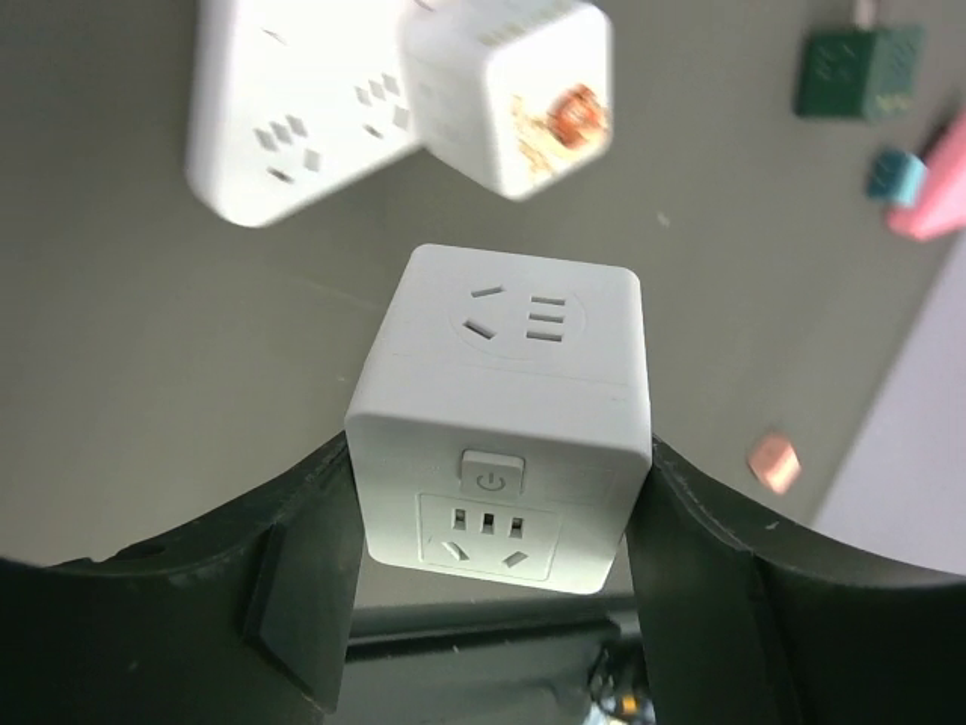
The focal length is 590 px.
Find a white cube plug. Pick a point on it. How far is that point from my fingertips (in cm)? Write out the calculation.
Where the fingertips would meet: at (494, 439), depth: about 14.9 cm
White cube plug: at (498, 422), depth: about 11.0 cm
Forward = object depth - fingertip depth = 11.0 - 14.9 = -3.9 cm
Right of the fingertips: about 0.1 cm
Down from the fingertips: about -0.8 cm
Total distance = sqrt(forward^2 + right^2 + down^2) = sqrt((-3.9)^2 + 0.1^2 + (-0.8)^2) = 4.0 cm
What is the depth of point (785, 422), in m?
0.610
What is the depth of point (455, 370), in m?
0.118
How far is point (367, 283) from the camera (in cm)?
29.5
